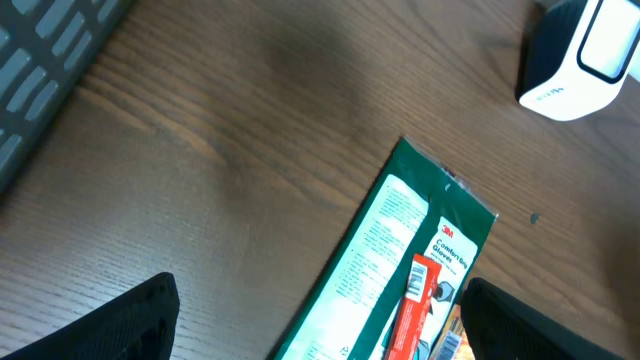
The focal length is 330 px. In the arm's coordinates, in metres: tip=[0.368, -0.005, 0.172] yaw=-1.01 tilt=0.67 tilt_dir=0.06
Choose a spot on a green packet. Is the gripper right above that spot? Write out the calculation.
Green packet: pixel (421, 216)
Spot straight below the gripper: (240, 247)
Gap right in the image ≈ 0.166 m
Gap up in the image ≈ 0.028 m
Image right, in the arm's axes = (cos(yaw), sin(yaw)) = (cos(-1.01), sin(-1.01)) = (0.532, -0.847)
Image up, in the arm's axes = (-sin(yaw), cos(yaw)) = (0.847, 0.532)
Move = gap right * image right + gap up * image up = 0.166 * (0.532, -0.847) + 0.028 * (0.847, 0.532) = (0.112, -0.126) m
New position = tip + move = (0.368, -0.005) + (0.112, -0.126) = (0.480, -0.131) m
Distance to move = sqrt(0.112^2 + (-0.126)^2) = 0.169 m
Lined up (within 0.02 m)? 0.169 >= 0.02, so no
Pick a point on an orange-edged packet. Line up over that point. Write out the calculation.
Orange-edged packet: pixel (425, 268)
Spot straight below the gripper: (240, 247)
Gap right in the image ≈ 0.167 m
Gap up in the image ≈ -0.021 m
Image right, in the arm's axes = (cos(yaw), sin(yaw)) = (cos(-1.01), sin(-1.01)) = (0.532, -0.847)
Image up, in the arm's axes = (-sin(yaw), cos(yaw)) = (0.847, 0.532)
Move = gap right * image right + gap up * image up = 0.167 * (0.532, -0.847) + (-0.021) * (0.847, 0.532) = (0.071, -0.153) m
New position = tip + move = (0.368, -0.005) + (0.071, -0.153) = (0.439, -0.158) m
Distance to move = sqrt(0.071^2 + (-0.153)^2) = 0.169 m
Lined up before moving (within 0.02 m)? 0.169 >= 0.02, so no
